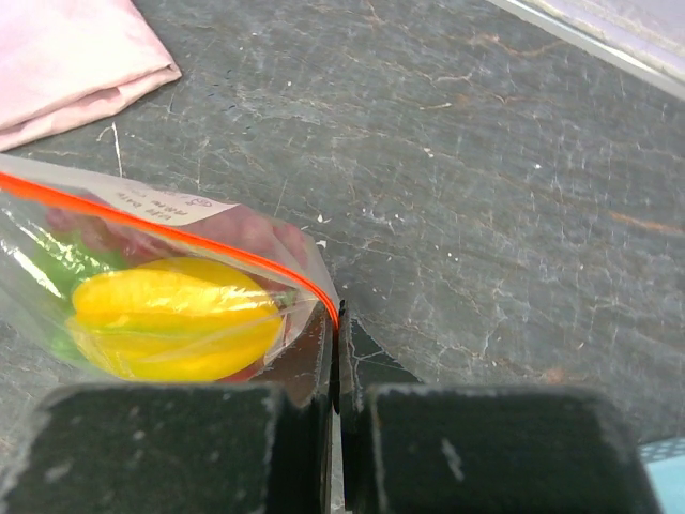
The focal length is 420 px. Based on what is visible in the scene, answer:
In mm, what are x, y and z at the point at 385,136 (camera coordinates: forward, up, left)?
(421, 123, -44)

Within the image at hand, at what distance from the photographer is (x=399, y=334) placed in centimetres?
36.2

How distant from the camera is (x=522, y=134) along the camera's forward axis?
0.42 metres

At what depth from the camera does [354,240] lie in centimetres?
38.8

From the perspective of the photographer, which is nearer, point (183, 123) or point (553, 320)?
point (553, 320)

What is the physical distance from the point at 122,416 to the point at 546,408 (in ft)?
0.11

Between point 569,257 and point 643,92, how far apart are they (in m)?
0.21

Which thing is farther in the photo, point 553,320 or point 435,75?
point 435,75

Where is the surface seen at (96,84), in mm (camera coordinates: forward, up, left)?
(408, 172, 243)

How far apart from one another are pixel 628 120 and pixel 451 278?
26.0cm

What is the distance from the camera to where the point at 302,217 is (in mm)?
394

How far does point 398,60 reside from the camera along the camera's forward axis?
0.45 meters

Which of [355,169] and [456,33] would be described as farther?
[456,33]

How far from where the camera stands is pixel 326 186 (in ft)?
1.33

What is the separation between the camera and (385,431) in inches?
1.40

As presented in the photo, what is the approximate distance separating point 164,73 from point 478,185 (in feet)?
1.11

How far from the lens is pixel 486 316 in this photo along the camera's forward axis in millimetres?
367

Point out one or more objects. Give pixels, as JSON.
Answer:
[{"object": "food", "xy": [171, 321]}]
